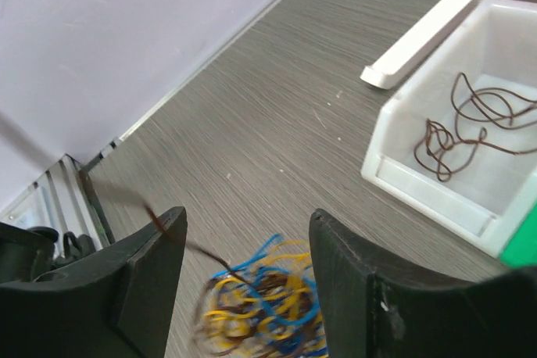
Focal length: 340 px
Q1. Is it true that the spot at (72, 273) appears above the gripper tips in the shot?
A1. no

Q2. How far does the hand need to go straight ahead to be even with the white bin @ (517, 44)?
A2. around 19.0 cm

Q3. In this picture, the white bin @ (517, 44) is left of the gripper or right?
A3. right

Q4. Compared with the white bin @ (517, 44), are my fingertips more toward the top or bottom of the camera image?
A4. bottom

